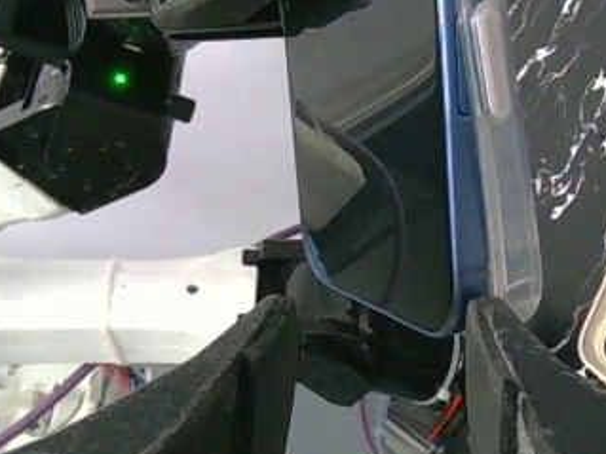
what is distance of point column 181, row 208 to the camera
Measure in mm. About 794 millimeters from the camera.
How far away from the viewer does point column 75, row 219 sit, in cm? Approximately 78 centimeters.
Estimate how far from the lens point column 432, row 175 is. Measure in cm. That's 14 centimeters.
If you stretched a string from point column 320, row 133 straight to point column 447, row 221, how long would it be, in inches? Approximately 2 inches.
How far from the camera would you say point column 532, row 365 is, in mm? Maybe 103 millimeters.
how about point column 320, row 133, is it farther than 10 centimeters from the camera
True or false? true
